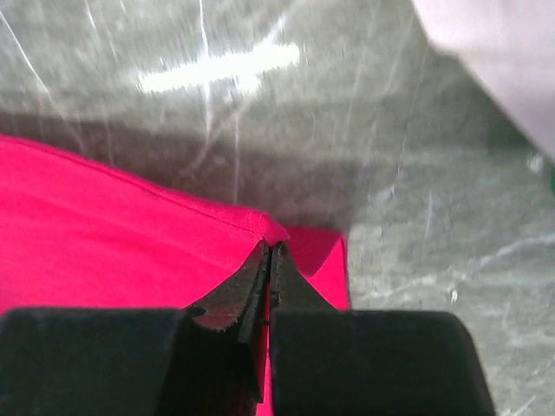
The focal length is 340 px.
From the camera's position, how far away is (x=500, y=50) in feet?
0.384

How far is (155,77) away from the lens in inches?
8.31

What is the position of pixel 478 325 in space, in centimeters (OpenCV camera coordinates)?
(12.9, 7.9, 22.4)

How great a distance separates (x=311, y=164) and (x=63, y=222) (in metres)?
0.180

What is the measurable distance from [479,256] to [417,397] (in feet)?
0.674

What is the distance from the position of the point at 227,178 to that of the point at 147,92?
0.243 ft

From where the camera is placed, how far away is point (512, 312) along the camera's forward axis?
0.702 ft

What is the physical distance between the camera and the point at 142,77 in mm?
213

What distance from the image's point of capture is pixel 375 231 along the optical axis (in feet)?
0.707

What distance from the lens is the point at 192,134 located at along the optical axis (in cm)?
22.1

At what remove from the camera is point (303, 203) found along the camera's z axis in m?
0.221

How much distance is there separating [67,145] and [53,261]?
0.292 feet

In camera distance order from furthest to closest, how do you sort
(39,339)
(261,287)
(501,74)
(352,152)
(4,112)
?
(4,112) → (352,152) → (501,74) → (261,287) → (39,339)

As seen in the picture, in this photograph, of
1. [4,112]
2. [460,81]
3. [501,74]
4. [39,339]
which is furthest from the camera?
[4,112]

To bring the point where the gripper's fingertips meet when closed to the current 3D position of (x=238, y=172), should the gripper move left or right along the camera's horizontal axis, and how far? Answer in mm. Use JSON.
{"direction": "left", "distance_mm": 25}

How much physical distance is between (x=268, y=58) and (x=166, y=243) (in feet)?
0.426

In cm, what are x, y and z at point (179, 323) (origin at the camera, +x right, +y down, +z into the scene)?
(-1.1, 1.2, 3.4)

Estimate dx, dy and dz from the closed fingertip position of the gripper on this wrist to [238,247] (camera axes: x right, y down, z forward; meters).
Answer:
(-0.021, 0.005, 0.046)

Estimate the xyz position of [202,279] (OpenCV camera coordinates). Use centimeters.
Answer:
(-5.5, 4.9, 22.7)

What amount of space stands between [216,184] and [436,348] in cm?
21.1

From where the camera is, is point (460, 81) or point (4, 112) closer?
point (460, 81)

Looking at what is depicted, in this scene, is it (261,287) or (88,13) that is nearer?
(261,287)

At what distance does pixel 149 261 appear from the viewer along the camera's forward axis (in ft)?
0.765

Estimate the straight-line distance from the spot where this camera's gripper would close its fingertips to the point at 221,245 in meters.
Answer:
0.061

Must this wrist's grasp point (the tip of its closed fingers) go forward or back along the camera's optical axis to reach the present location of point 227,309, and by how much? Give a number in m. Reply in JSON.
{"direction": "back", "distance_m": 0.073}

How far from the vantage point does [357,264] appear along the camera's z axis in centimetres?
22.9

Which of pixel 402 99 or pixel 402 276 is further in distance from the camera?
pixel 402 276
